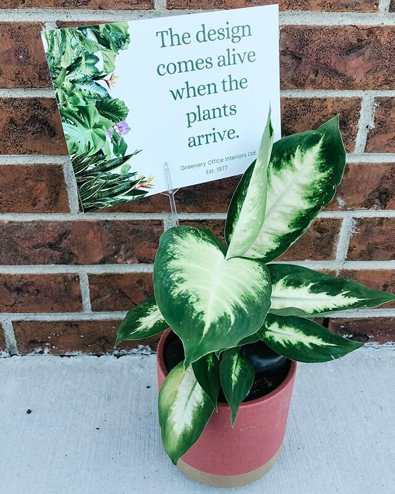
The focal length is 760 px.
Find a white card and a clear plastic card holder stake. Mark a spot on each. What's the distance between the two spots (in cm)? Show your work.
White card: pixel (167, 97), depth ≈ 70.4 cm
Clear plastic card holder stake: pixel (170, 193), depth ≈ 73.1 cm
Offset in the image plane ≈ 8.7 cm
Depth offset = 73.1 - 70.4 = 2.7 cm
Total distance = sqrt(offset in the image plane^2 + depth offset^2) = sqrt(8.7^2 + 2.7^2) = 9.1 cm
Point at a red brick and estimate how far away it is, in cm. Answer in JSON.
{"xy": [303, 246], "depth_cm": 85.1}
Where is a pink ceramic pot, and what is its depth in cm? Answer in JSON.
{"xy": [241, 440], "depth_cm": 71.1}
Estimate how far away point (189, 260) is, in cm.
61.6
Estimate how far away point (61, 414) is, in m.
0.836
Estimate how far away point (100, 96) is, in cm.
68.5
